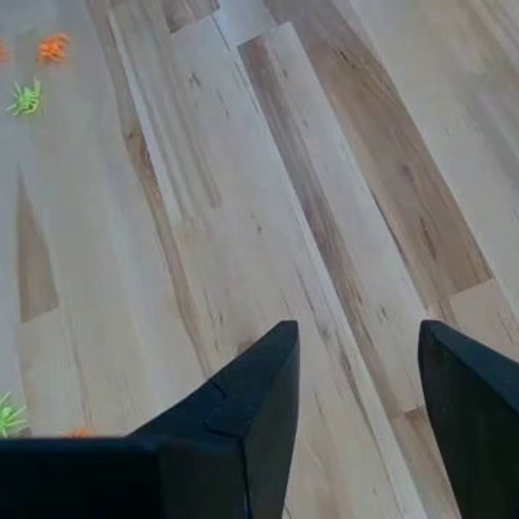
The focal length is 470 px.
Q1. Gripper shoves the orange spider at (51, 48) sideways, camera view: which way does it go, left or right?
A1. Left.

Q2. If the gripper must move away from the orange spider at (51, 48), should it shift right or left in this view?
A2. Right.

